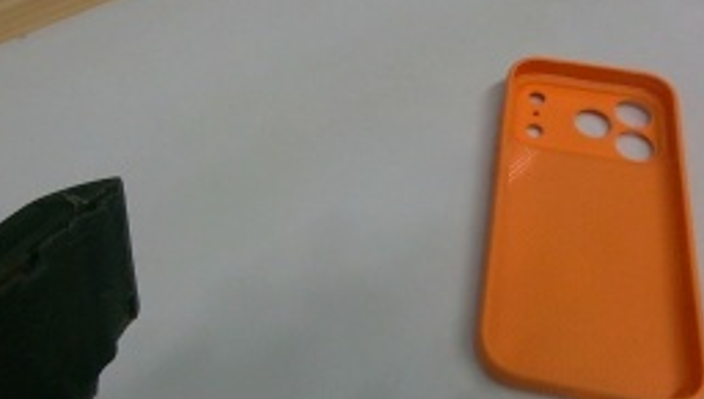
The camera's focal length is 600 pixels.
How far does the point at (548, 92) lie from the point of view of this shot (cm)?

27.5

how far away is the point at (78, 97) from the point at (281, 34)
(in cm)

10.2

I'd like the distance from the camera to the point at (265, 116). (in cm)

27.2

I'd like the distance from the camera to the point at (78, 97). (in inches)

11.1

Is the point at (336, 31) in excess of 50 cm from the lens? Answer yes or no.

No.

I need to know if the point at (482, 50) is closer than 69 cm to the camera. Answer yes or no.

Yes.

